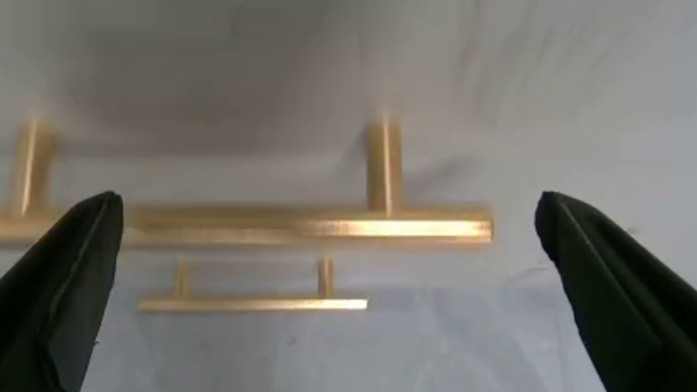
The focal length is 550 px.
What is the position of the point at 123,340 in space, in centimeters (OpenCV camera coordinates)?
(-20.7, 13.4, 48.1)

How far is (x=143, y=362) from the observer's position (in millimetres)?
478

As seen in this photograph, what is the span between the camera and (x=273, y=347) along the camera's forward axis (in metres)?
0.496

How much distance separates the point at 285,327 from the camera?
502 millimetres

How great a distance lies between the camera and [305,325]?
1.656 ft

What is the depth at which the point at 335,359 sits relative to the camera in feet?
1.641

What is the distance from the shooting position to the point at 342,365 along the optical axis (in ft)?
1.638

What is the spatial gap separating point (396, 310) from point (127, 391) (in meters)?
0.258

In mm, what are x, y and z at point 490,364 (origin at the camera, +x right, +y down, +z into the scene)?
(130, 157, 517)

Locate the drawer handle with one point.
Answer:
(204, 227)

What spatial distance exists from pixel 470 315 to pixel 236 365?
224 mm

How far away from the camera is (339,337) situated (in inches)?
19.91

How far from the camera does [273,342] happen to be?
1.632 ft
